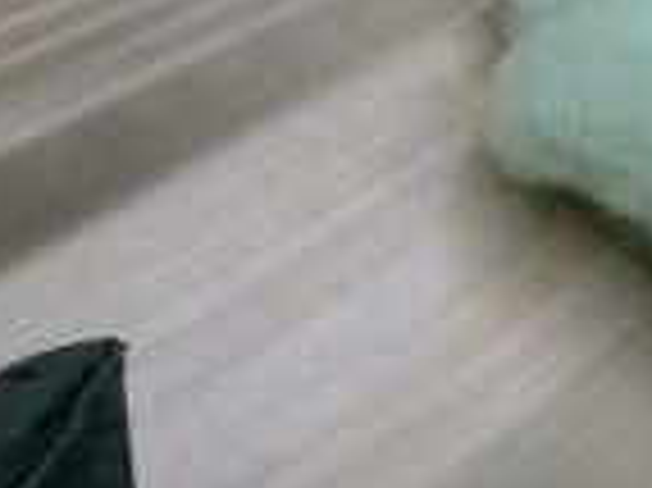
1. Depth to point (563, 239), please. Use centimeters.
The distance from the camera to point (563, 239) is 14.4 cm.
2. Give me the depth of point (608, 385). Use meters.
Relative to the camera, point (608, 385) sits at a depth of 0.131 m.
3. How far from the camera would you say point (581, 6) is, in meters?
Measured from the camera, point (581, 6) is 0.145 m away.
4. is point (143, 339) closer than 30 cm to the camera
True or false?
true
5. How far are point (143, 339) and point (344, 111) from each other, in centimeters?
Between point (143, 339) and point (344, 111), the distance is 4.8 cm.
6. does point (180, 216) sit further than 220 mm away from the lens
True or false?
false
